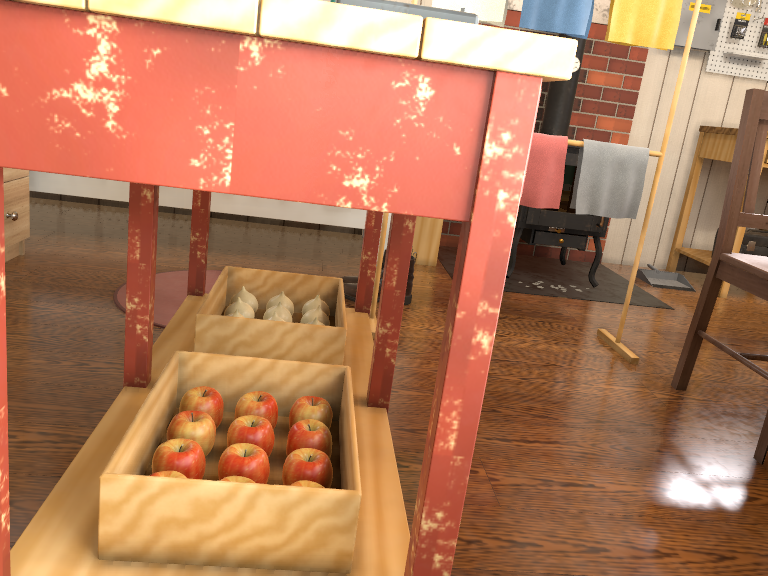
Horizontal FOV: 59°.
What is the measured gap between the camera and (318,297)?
1.77 metres

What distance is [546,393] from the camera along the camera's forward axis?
195.1cm

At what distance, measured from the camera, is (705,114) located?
3.85 m

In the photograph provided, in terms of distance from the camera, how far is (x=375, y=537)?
3.145 ft

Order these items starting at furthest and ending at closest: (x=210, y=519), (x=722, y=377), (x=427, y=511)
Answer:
1. (x=722, y=377)
2. (x=210, y=519)
3. (x=427, y=511)

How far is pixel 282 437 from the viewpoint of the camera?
1179mm

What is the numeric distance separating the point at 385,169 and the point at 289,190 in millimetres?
91

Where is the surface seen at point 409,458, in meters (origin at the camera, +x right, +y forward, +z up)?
(0.056, 1.486, -0.377)

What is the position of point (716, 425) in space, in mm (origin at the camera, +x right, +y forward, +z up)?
(935, 1889, -387)

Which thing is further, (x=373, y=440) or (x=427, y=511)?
(x=373, y=440)

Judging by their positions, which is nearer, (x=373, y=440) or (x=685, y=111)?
(x=373, y=440)

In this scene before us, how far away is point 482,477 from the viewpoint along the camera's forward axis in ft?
4.75

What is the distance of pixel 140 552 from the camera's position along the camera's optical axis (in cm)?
84.3

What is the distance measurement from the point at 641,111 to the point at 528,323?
74.48 inches

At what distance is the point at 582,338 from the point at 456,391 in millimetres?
1950

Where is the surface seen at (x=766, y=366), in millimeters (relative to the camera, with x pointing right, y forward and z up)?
(1411, 2479, -290)

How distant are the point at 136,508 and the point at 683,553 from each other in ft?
3.32

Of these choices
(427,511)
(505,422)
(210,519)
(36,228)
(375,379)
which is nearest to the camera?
(427,511)

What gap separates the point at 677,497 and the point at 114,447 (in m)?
1.17

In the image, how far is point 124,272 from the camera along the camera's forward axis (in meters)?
2.56

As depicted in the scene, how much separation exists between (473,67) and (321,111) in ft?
0.47

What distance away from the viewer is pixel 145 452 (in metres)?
1.01

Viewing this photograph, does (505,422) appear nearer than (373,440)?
No
